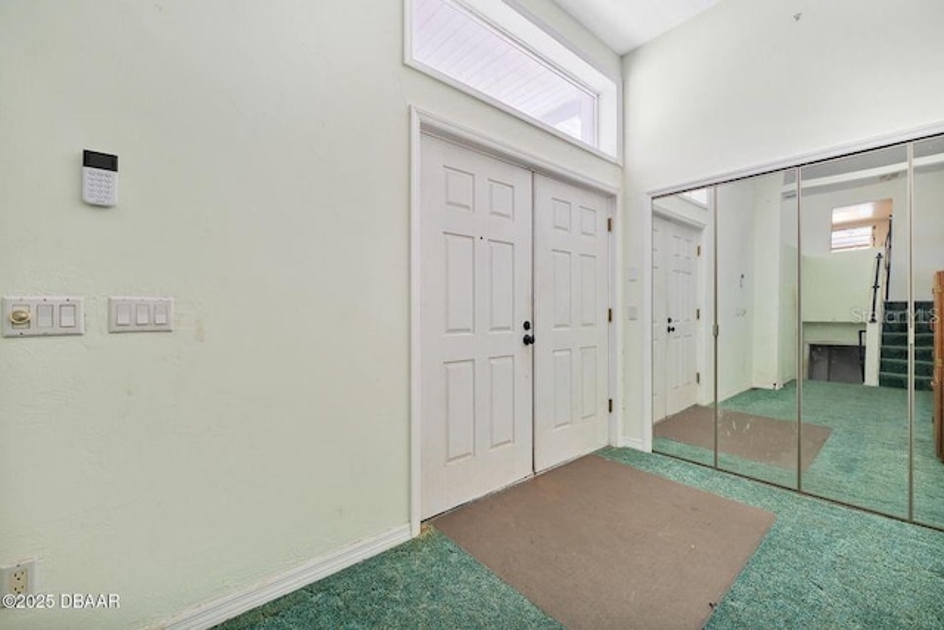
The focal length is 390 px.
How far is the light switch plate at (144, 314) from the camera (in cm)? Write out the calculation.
Opposite edges: (107, 314), (173, 314)
True size: about 21.6 cm
Size in the image = 173 - 107 = 66 px
Distance from the camera = focal length * true size / size in the image = 390 * 21.6 / 66 = 127.6 cm
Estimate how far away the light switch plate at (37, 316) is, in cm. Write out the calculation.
Opposite edges: (0, 317), (84, 315)
True size: about 24.7 cm
Size in the image = sqrt((84 - 0)^2 + (317 - 315)^2) = 84 px
Distance from the camera = focal length * true size / size in the image = 390 * 24.7 / 84 = 114.7 cm
